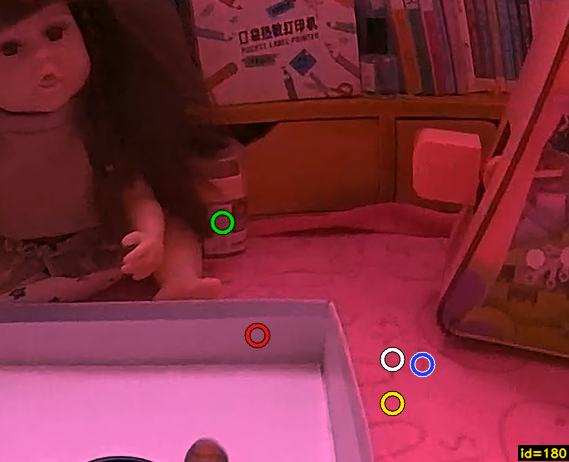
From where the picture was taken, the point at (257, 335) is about 314 mm away.
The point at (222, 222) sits 427 mm from the camera.
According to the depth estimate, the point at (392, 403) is 293 mm from the camera.
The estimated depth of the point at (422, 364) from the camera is 323 mm.
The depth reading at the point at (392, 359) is 327 mm.
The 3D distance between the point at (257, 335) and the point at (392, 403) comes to 74 mm.
